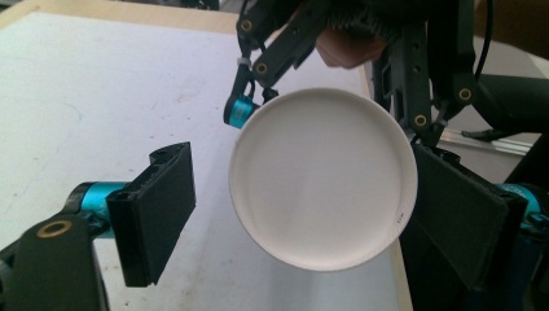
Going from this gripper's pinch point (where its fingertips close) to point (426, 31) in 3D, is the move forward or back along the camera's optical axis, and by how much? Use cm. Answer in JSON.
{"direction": "forward", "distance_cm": 2.2}

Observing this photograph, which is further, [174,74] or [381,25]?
[174,74]

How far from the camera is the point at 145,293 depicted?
0.616 feet

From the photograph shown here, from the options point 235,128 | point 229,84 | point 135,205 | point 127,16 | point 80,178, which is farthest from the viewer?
point 127,16

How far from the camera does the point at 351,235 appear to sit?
85mm

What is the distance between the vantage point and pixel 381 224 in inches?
3.34

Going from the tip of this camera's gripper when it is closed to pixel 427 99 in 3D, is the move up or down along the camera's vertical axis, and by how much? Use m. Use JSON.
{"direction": "up", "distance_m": 0.033}

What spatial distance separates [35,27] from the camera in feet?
1.314

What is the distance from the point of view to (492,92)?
295mm

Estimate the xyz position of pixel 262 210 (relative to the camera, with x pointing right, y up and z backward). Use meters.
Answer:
(-0.004, -0.017, -0.086)

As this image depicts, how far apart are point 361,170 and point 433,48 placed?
9.0 centimetres

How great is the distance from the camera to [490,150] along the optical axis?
1147mm

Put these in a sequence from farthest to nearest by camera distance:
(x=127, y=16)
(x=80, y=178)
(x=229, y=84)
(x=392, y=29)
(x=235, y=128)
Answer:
(x=127, y=16)
(x=229, y=84)
(x=235, y=128)
(x=80, y=178)
(x=392, y=29)

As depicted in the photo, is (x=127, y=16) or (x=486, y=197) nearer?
(x=486, y=197)

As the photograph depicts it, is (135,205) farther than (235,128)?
No

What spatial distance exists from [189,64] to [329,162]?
33.0 cm

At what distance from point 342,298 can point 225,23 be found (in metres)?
0.428

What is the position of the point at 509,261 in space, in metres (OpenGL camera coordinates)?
(0.056, -0.025, -0.067)

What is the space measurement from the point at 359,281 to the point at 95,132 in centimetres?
27.6

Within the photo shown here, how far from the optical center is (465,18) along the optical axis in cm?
12.0

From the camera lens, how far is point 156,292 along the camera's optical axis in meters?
0.189

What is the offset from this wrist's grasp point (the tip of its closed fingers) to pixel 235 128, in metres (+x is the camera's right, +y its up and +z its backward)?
(-0.051, 0.035, -0.180)

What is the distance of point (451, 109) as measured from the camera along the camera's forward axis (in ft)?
0.438

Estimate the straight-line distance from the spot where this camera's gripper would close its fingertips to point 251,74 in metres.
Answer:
0.058

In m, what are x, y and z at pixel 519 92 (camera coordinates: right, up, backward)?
(0.265, 0.068, -0.302)

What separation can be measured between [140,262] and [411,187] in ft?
0.256

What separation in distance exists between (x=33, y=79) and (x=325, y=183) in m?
0.391
